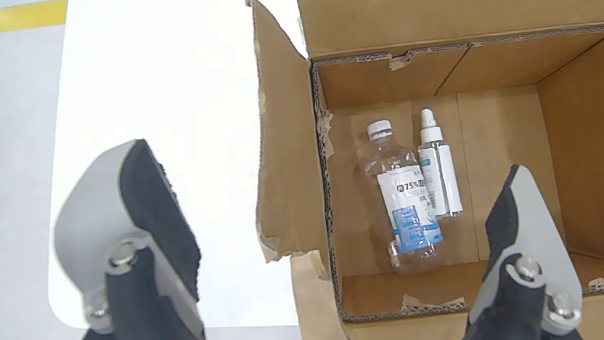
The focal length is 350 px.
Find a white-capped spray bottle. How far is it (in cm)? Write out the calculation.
Location: (435, 152)
Opposite edges: (424, 108), (448, 215)
Span in the image = sqrt((448 - 424)**2 + (215 - 108)**2) = 110 px
Actual span ~ 13.7 cm
Distance from the camera = focal length * actual span / span in the image = 350 * 13.7 / 110 = 43.6 cm
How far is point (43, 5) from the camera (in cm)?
117.2
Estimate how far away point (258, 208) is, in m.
0.185
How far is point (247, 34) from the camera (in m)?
0.498
